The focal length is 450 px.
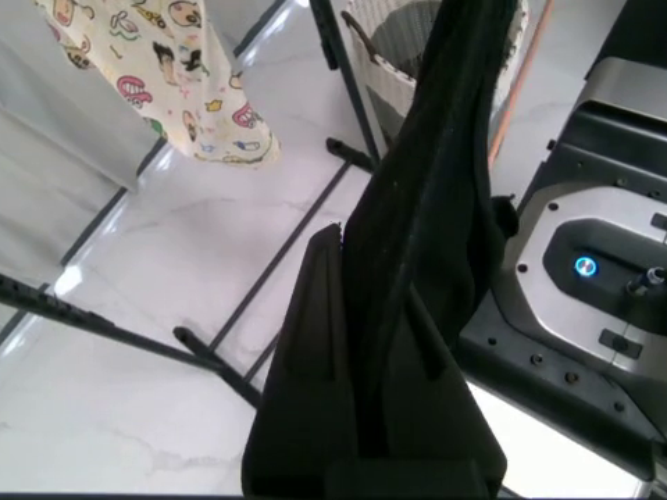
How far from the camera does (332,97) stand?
1.549 m

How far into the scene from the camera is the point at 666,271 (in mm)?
357

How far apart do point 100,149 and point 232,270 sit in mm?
616

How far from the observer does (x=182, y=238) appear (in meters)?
1.444

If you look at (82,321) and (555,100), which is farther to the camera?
(555,100)

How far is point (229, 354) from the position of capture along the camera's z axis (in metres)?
1.235

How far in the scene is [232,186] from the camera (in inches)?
58.47

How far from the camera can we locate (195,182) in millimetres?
1534

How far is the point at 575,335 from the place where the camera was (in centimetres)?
34.3

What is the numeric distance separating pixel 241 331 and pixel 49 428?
0.645 m

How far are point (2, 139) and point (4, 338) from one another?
657 millimetres

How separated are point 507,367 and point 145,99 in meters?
0.614

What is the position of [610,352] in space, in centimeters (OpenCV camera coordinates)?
(20.0, 7.4, 33.5)

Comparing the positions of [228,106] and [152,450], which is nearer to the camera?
[228,106]

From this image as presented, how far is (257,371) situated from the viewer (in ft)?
3.915

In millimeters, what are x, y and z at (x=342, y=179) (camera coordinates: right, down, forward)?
(26, -215, 1391)

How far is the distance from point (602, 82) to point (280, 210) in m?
1.074

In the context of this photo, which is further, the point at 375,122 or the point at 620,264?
the point at 375,122

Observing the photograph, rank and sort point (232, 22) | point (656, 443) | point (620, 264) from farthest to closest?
point (232, 22) → point (620, 264) → point (656, 443)

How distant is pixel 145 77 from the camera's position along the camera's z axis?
0.624 m

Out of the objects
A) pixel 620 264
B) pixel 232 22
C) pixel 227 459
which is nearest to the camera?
pixel 620 264

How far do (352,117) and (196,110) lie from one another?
37.63 inches

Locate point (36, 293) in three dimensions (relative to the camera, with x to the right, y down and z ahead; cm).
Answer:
(-45.2, 6.7, 65.8)
